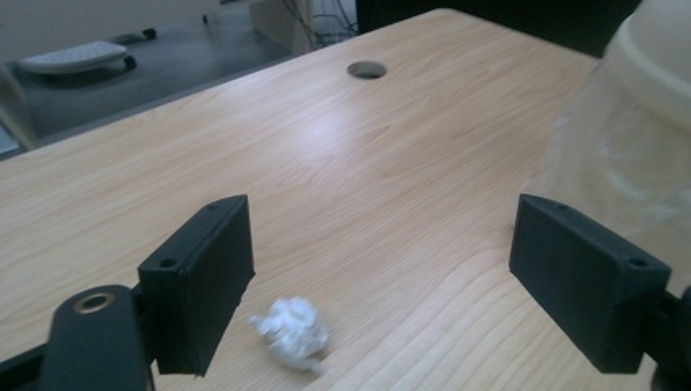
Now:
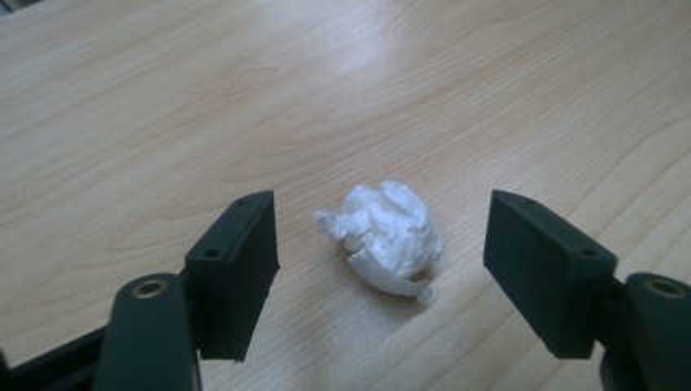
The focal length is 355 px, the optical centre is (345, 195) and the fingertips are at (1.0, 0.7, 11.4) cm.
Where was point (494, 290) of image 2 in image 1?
[360, 365]
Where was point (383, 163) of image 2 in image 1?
[300, 280]
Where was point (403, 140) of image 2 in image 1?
[314, 264]
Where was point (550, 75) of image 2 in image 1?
[412, 217]
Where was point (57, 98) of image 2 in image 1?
[66, 226]
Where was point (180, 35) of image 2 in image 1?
[164, 177]
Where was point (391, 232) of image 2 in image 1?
[293, 329]
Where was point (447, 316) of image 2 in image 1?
[329, 383]
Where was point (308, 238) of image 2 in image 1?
[246, 334]
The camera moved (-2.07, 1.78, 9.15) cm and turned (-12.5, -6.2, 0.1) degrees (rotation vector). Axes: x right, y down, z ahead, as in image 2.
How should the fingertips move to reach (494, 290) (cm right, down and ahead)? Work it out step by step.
Match in image 1: (360, 365)
Lens distortion: small
With the camera's turn undone = (360, 365) rotated by (12.5, 6.2, -0.1) degrees = (397, 279)
Parallax in x = 397 - 494 = -97 px
Pixels from centre = 397 - 345 = 52 px
Depth = (focal length · move right - pixels from centre · move ahead) / parallax = (355 · (-2.07) - 52 · 9.15) / (-97) = (-734.85 - 475.8) / (-97) = -1210.65 / (-97) = 12.5 cm
Right of the camera = (x - centre x) · depth / focal length = (494 - 345) · 12.5 / 355 = 5.2 cm
Down from the camera = (y - centre y) · depth / focal length = (290 - 195) · 12.5 / 355 = 3.3 cm
Offset = (right, down, depth) - fingertips = (5.2, 3.3, 12.5) - (1.0, 0.7, 11.4) = (4.2, 2.6, 1.1) cm
Would the fingertips close on that exact spot? no
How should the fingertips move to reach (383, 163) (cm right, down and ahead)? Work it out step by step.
Match in image 1: (300, 280)
Lens distortion: small
With the camera's turn undone = (300, 280) rotated by (12.5, 6.2, -0.1) degrees = (340, 201)
Parallax in x = 340 - 383 = -43 px
Pixels from centre = 340 - 345 = -5 px
Depth = (focal length · move right - pixels from centre · move ahead) / parallax = (355 · (-2.07) - (-5) · 9.15) / (-43) = (-734.85 - (-45.75)) / (-43) = -689.1 / (-43) = 16.0 cm
Right of the camera = (x - centre x) · depth / focal length = (383 - 345) · 16.0 / 355 = 1.7 cm
Down from the camera = (y - centre y) · depth / focal length = (163 - 195) · 16.0 / 355 = -1.4 cm
Offset = (right, down, depth) - fingertips = (1.7, -1.4, 16.0) - (1.0, 0.7, 11.4) = (0.7, -2.1, 4.6) cm
Would the fingertips close on that exact spot? no
